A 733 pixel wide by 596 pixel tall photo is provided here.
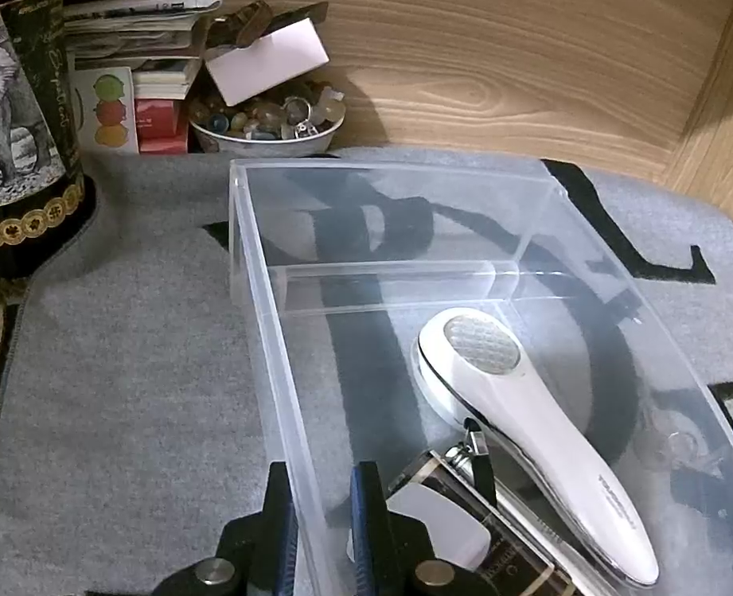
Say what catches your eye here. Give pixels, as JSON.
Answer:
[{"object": "clear bin", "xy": [485, 184]}, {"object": "dark box", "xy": [493, 548]}]

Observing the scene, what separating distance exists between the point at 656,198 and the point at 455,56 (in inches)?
9.21

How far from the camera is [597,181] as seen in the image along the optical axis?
1.354 ft

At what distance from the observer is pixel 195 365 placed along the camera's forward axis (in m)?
0.20

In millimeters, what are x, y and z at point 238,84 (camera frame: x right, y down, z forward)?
(-77, -135, 279)

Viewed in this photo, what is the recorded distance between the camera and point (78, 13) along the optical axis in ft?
0.65

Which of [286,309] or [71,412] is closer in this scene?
[71,412]

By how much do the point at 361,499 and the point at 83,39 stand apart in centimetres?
24.8

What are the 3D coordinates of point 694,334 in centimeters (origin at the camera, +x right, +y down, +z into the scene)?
(24.3, 1.9, 30.2)

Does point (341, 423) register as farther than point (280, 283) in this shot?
No

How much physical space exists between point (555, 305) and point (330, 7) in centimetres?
26.8

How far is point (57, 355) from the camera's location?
0.19 metres

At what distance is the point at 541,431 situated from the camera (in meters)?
0.18

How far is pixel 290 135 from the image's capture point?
0.29 metres

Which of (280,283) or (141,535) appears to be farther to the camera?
(280,283)

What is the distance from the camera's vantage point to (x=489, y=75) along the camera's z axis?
394 mm

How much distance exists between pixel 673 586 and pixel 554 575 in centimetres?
7.9

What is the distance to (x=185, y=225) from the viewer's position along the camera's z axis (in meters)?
0.26
